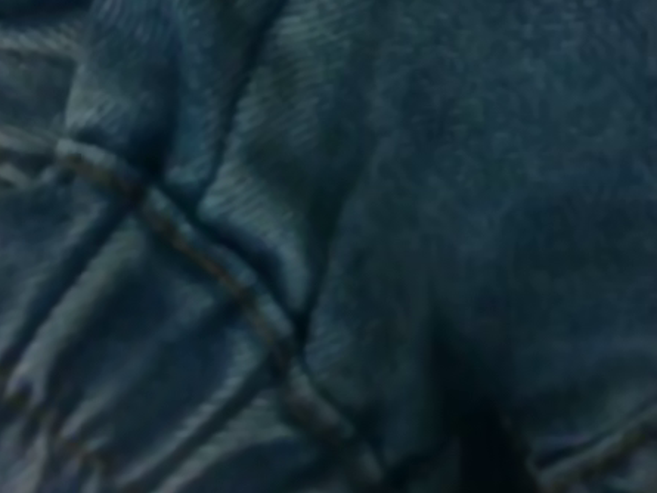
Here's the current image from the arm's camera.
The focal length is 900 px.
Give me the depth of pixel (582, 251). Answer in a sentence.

It's roughly 0.11m from the lens.

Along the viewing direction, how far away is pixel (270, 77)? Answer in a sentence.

That's 0.11m.

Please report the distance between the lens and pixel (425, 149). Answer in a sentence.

That's 0.11m.

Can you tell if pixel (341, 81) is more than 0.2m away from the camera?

no

